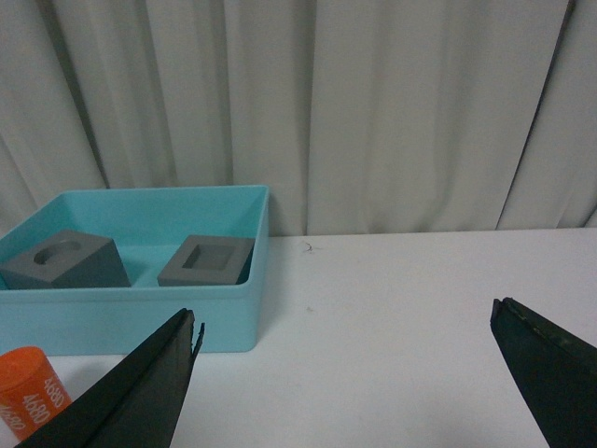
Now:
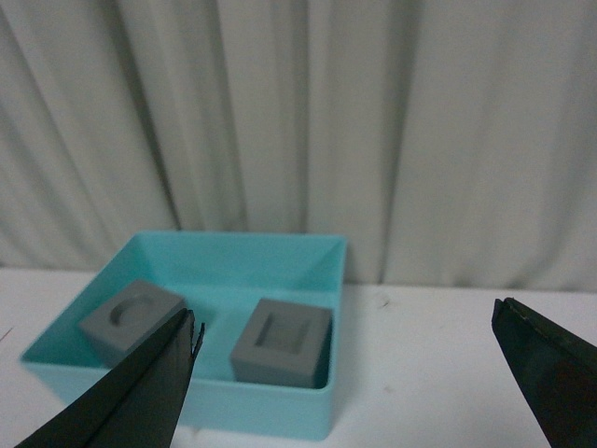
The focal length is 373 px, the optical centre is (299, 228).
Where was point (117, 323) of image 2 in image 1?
[41, 262]
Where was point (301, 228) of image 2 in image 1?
[228, 182]
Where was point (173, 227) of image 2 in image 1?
[101, 187]
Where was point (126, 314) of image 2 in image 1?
[52, 258]
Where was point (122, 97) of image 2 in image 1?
[45, 47]
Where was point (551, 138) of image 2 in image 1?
[433, 87]
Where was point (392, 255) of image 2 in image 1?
[312, 203]
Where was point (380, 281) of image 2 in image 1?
[304, 232]
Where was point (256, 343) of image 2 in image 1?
[184, 266]
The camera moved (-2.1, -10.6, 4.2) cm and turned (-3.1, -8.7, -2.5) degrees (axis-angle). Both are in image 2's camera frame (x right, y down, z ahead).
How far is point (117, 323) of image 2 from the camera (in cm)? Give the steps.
In image 1: (41, 262)
Lens distortion: small
With the camera's turn undone = (41, 262) rotated by (3.1, 8.7, 2.5) degrees = (117, 231)
Disparity in y = 231 − 323 = -92 px
Pixels from centre = 231 − 228 = 3 px
Depth = (focal length × move down − pixels from centre × move ahead) / disparity = (373 × (-10.6) − 3 × 4.2) / (-92) = (-3953.8 − 12.6) / (-92) = -3966.4 / (-92) = 43.1 cm
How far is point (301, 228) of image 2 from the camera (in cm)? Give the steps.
In image 1: (228, 182)
Lens distortion: small
With the camera's turn undone = (228, 182) rotated by (3.1, 8.7, 2.5) degrees = (288, 160)
Disparity in y = 160 − 228 = -68 px
Pixels from centre = 160 − 228 = -68 px
Depth = (focal length × move down − pixels from centre × move ahead) / disparity = (373 × (-10.6) − (-68) × 4.2) / (-68) = (-3953.8 − (-285.6)) / (-68) = -3668.2 / (-68) = 53.9 cm
